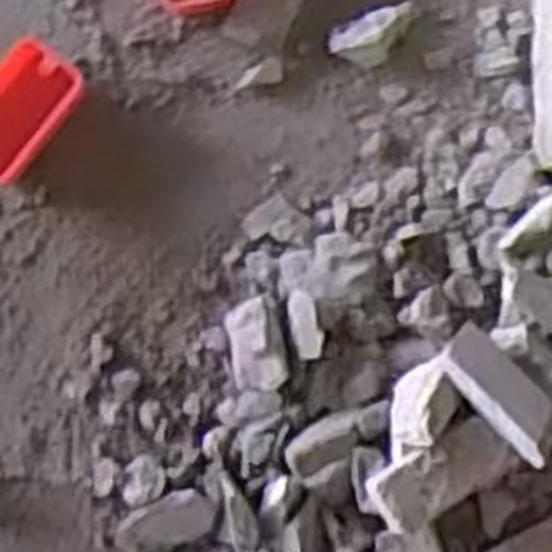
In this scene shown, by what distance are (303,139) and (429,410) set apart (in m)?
0.23

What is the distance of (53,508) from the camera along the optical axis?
3.272 ft

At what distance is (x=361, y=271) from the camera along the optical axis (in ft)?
3.17

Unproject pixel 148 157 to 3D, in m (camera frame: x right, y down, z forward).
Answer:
(-0.100, -0.093, 0.995)

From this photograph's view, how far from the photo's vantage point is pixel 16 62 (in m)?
0.96

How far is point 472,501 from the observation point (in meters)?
0.98

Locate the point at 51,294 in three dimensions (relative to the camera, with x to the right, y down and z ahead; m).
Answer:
(-0.176, 0.015, 0.996)

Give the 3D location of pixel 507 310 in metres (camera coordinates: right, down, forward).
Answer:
(0.167, 0.024, 0.959)

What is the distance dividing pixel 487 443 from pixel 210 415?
206 mm

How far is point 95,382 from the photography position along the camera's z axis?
1.00 meters

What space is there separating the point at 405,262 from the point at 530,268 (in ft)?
0.29

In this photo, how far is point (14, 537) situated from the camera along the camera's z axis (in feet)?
3.27

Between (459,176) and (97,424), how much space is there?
0.34m

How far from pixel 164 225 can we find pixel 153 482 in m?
0.20

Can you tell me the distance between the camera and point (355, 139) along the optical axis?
39.37 inches

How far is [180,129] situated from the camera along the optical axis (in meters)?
0.99

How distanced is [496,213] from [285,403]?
0.21 metres

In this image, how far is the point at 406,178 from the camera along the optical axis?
989 millimetres
